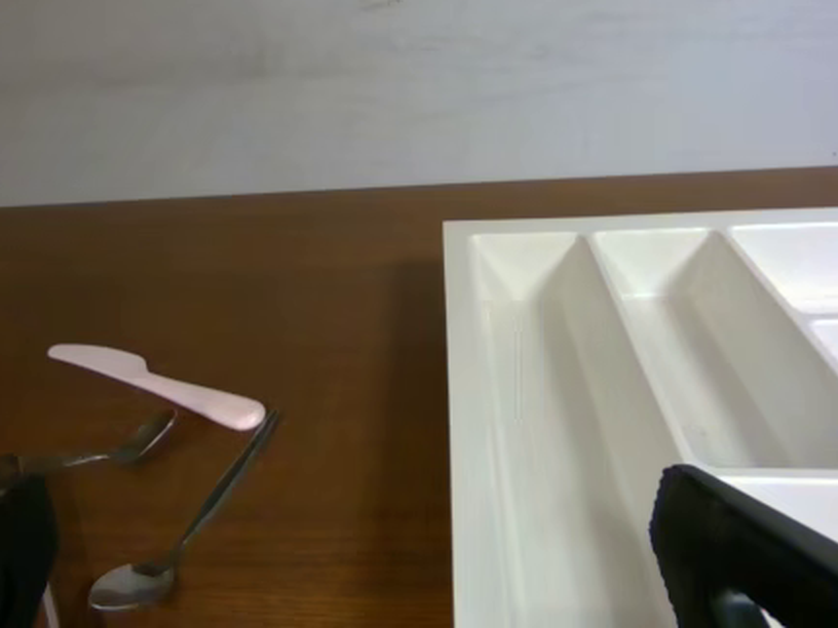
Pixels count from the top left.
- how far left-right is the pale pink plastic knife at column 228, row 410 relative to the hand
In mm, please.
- 74mm to the left
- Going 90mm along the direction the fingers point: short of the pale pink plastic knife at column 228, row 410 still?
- Yes
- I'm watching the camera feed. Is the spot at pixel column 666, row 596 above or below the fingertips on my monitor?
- Below
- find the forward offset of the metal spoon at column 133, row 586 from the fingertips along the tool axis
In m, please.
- About 0.111m
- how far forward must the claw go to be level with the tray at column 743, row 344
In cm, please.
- About 22.8cm
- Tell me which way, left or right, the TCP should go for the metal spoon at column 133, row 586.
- Left
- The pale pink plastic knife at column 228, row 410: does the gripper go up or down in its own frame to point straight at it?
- Down
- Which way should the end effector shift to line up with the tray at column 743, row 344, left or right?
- Right
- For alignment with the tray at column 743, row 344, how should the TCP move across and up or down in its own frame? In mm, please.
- 215mm to the right, 115mm down
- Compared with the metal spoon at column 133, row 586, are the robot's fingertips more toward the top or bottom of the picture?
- Top
